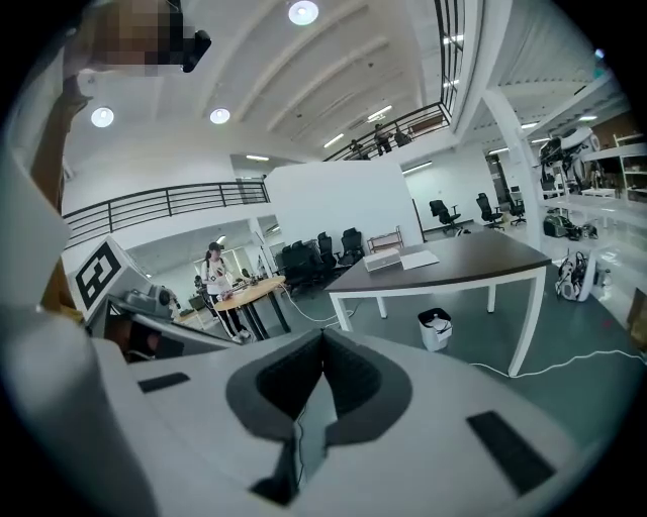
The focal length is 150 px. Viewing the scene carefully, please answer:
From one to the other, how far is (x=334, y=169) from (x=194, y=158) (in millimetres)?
4487

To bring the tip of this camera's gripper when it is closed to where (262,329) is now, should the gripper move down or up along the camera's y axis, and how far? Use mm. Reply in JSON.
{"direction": "down", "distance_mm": 1124}

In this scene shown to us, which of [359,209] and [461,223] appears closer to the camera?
[359,209]

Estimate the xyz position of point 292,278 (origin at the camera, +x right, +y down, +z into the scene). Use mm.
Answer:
(-646, 508, 3308)

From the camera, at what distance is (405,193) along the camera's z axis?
2.907 m

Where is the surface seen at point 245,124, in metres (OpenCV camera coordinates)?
(-3.176, -5.418, 4.762)

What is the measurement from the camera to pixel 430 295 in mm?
1735

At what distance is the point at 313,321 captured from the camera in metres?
2.233

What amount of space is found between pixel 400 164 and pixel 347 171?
6.379 feet

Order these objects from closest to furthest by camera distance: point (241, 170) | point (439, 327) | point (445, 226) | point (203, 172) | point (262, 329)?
point (439, 327)
point (262, 329)
point (203, 172)
point (445, 226)
point (241, 170)

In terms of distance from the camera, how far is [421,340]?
114.2 centimetres

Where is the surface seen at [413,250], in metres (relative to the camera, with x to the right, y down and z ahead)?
(0.770, -0.036, 1.163)

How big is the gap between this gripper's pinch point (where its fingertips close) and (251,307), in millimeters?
2404

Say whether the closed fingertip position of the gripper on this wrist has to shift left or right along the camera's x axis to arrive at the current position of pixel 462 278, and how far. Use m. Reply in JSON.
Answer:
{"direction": "right", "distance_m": 0.628}

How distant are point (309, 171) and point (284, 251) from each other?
7.844ft

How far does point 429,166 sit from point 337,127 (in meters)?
5.081

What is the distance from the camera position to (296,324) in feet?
7.614

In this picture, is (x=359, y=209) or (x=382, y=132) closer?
(x=359, y=209)

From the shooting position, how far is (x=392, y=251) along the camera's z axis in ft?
3.529

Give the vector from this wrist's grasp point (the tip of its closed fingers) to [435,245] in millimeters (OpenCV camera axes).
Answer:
(923, -129, 962)

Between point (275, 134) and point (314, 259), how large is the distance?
6.420m

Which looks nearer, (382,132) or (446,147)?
(446,147)

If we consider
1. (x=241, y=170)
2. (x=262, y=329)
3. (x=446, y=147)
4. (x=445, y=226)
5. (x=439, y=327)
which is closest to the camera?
(x=439, y=327)

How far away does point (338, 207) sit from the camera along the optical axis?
12.621ft

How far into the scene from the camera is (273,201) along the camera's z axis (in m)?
5.076

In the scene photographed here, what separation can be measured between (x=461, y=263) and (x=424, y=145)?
187.00 inches

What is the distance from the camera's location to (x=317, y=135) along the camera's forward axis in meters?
6.878
